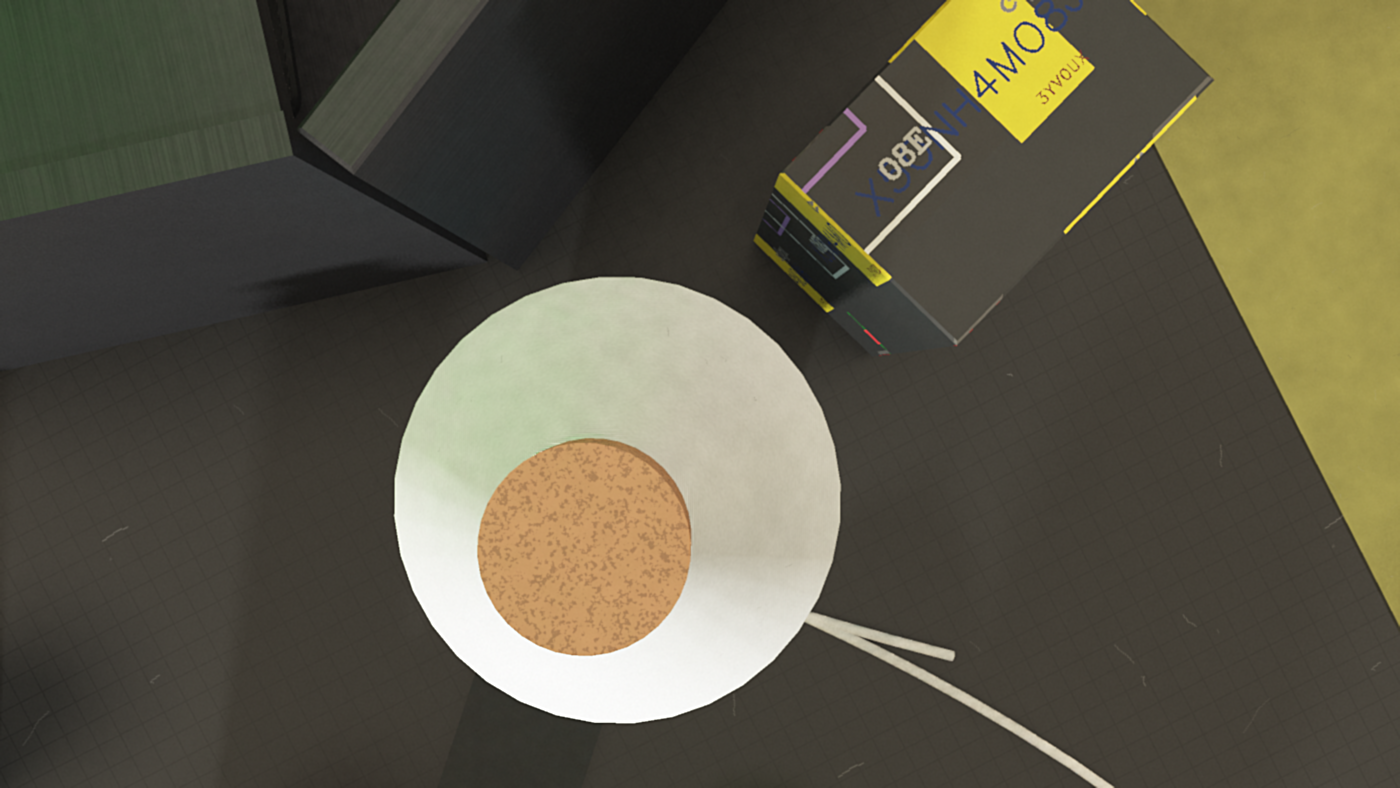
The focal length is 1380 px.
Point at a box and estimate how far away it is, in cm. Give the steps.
Position in the image: (971, 162)
Opposite edges: (885, 64), (1062, 236)
Span in the image = sqrt((1062 - 885)^2 + (236 - 64)^2) = 247 px
Actual span ≈ 6.0 cm
Distance from the camera = focal length * actual span / span in the image = 1380 * 6.0 / 247 = 33.5 cm
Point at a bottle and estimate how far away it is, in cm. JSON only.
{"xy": [617, 499], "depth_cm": 19.3}
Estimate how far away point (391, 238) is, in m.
0.395
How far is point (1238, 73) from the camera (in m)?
1.377
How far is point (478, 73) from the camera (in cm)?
29.0
